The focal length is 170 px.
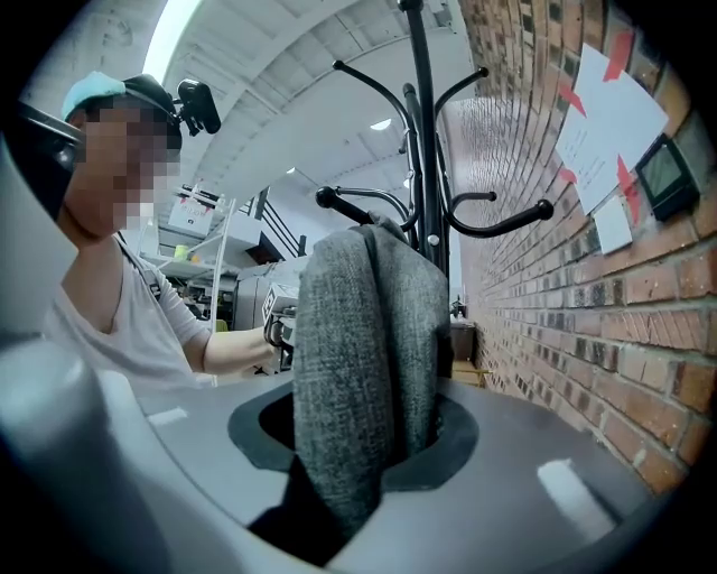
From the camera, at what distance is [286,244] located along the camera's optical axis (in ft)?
14.086

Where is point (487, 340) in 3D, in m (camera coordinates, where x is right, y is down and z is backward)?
(1.105, 0.475, -1.214)

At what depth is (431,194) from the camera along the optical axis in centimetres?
16.2

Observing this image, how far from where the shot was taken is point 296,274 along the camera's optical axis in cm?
202.7

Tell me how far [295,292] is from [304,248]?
15.669 ft

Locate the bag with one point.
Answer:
(364, 370)

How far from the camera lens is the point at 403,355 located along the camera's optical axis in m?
0.073

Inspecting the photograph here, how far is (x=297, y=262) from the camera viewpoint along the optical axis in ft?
6.787

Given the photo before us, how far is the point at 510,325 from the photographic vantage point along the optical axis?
29.24 inches

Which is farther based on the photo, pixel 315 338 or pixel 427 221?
pixel 427 221

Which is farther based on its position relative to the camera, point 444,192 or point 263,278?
point 263,278

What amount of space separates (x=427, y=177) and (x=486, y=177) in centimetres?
135.0

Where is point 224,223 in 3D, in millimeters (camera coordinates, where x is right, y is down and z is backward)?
(-986, -450, -1006)

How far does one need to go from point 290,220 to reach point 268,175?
11.504 feet

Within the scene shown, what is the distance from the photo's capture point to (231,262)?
3.556 m

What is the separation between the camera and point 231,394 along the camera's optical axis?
0.060 metres

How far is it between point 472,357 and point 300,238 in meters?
4.763

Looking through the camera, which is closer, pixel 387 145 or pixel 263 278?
pixel 263 278
